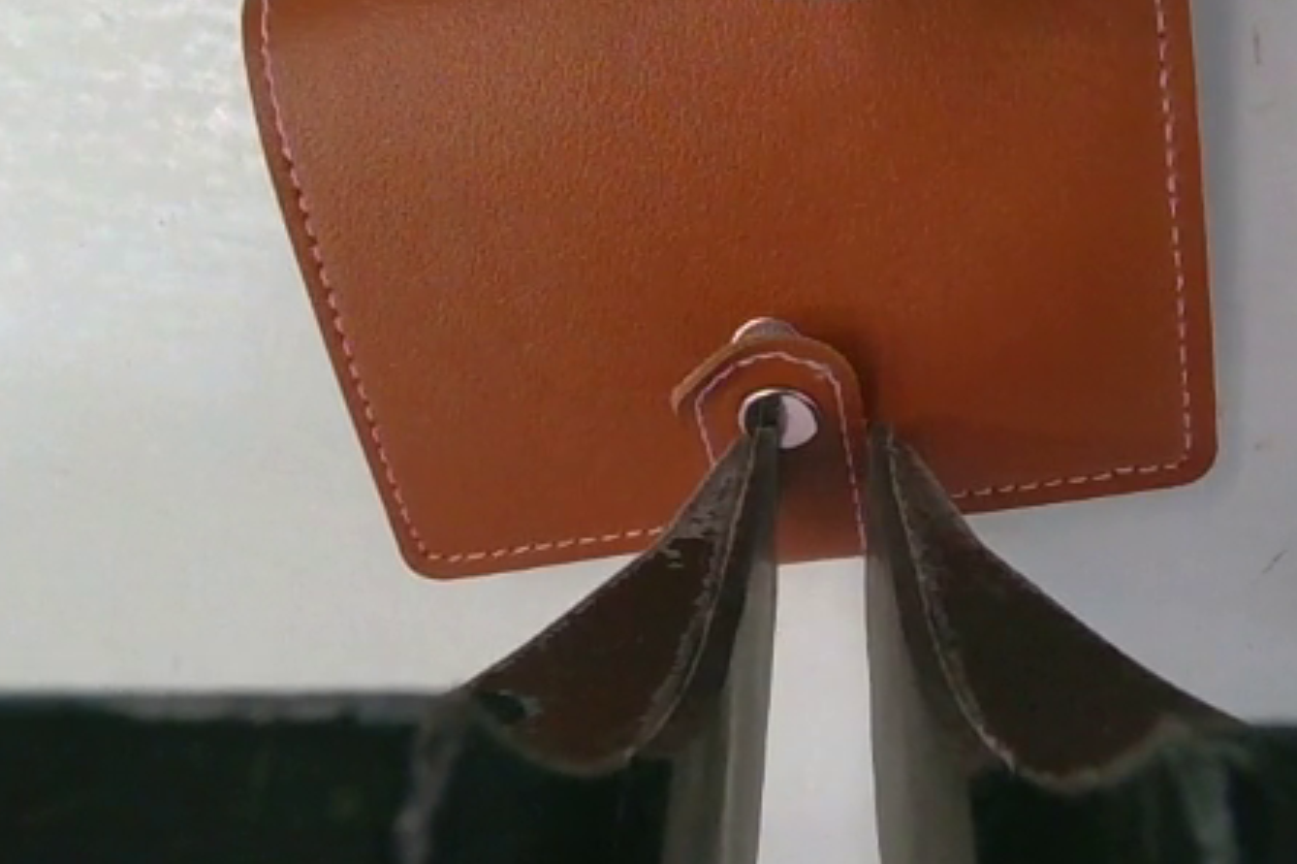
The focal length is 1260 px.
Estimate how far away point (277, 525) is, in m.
0.180
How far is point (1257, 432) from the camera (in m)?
0.173
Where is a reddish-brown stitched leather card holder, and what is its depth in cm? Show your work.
Pixel: (617, 149)
Opposite edges: (308, 289), (1198, 143)
Apparent size = √((1198 − 308)² + (289 − 143)²) = 902 px
Real size ≈ 10.4 cm
Depth = focal length × real size / apparent size = 1260 × 10.4 / 902 = 14.5 cm
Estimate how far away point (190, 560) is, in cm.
18.2
